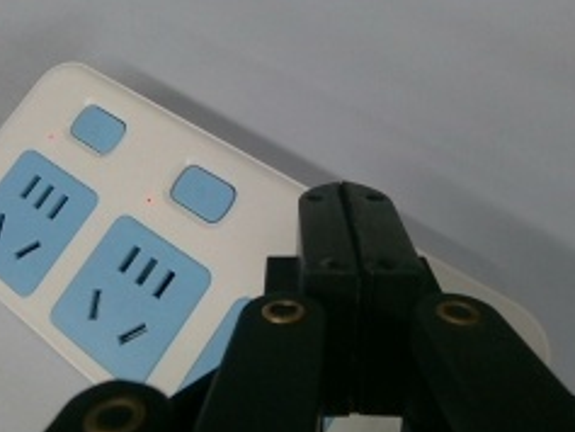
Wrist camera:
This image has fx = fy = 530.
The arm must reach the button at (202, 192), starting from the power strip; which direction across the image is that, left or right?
right

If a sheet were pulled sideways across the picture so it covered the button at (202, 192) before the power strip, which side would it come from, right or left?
right

